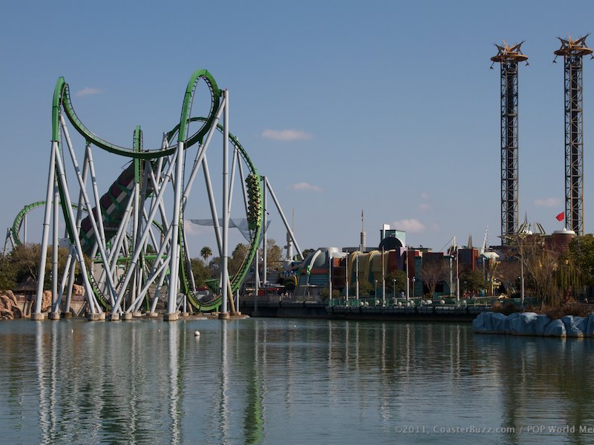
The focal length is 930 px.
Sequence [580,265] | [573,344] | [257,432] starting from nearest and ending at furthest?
[257,432] < [573,344] < [580,265]

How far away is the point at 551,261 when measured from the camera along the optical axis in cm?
7069

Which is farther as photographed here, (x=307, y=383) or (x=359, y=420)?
(x=307, y=383)

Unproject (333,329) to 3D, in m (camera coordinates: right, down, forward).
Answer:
(2.77, 8.26, 71.73)

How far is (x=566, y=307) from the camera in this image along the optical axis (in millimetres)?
57904

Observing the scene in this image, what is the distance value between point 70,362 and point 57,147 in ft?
145

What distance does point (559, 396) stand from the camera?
27147 millimetres

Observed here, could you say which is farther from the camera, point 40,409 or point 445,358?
point 445,358

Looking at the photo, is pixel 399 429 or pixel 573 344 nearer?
pixel 399 429

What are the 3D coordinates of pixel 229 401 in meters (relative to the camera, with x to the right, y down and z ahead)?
(-1.88, 4.95, 25.78)

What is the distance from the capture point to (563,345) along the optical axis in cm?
4862

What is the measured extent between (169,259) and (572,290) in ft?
107

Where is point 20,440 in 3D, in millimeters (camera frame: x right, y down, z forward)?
(-5908, 4671, 19979)

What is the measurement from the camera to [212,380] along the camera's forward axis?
31028 millimetres

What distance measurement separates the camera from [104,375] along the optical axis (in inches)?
1262

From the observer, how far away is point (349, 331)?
68841mm

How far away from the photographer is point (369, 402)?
2572cm

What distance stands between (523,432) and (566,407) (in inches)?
171

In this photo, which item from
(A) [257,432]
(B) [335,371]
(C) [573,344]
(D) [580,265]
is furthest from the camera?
(D) [580,265]

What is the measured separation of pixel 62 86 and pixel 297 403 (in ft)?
194

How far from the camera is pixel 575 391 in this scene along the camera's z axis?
2840 cm

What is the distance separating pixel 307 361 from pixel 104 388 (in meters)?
12.1

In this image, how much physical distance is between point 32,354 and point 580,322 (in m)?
31.6
